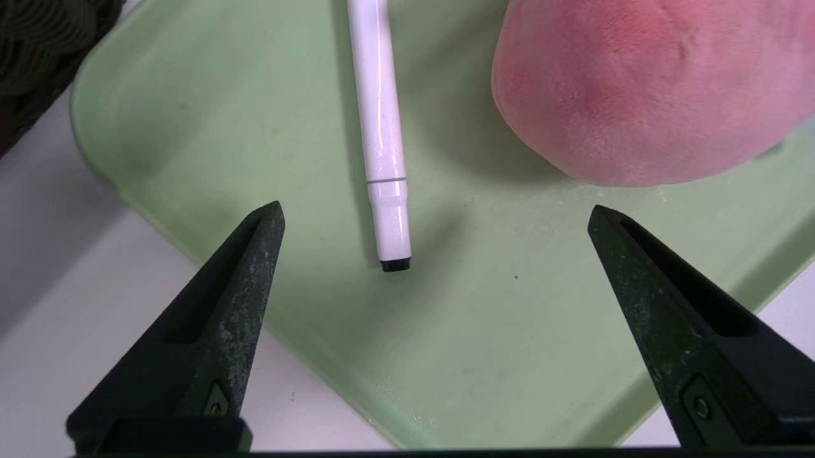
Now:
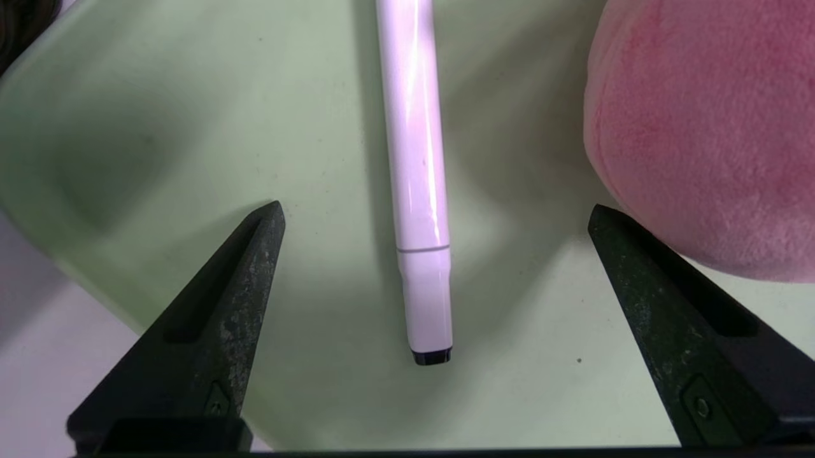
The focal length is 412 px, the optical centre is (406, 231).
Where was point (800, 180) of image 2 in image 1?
[592, 96]
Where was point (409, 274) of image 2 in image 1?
[375, 199]
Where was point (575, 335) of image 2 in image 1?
[510, 255]
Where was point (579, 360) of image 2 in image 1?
[517, 277]
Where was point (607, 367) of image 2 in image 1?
[538, 281]
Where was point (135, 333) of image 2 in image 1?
[172, 254]
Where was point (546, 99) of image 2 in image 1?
[480, 71]
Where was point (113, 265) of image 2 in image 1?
[156, 201]
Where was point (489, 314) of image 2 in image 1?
[442, 238]
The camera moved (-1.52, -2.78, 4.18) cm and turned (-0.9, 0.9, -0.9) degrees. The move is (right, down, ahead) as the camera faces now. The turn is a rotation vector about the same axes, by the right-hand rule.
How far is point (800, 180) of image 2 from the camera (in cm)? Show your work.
In image 1: (592, 96)
Lens distortion: small
Corrected for the turn = (592, 96) rotated by (0.9, -0.9, 0.9) degrees = (587, 93)
Parallax in x = 587 − 800 = -213 px
Pixels from centre = 587 − 406 = 181 px
Depth = (focal length × move right − pixels from centre × move ahead) / parallax = (412 × (-1.52) − 181 × 4.18) / (-213) = (-626.24 − 756.58) / (-213) = -1382.82 / (-213) = 6.5 cm
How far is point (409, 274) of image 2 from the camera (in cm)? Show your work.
In image 1: (375, 199)
Lens distortion: small
Corrected for the turn = (375, 199) rotated by (0.9, -0.9, 0.9) degrees = (369, 192)
Parallax in y = 192 − 274 = -82 px
Pixels from centre = 192 − 231 = -39 px
Depth = (focal length × move down − pixels from centre × move ahead) / parallax = (412 × (-2.78) − (-39) × 4.18) / (-82) = (-1145.36 − (-163.02)) / (-82) = -982.34 / (-82) = 12.0 cm
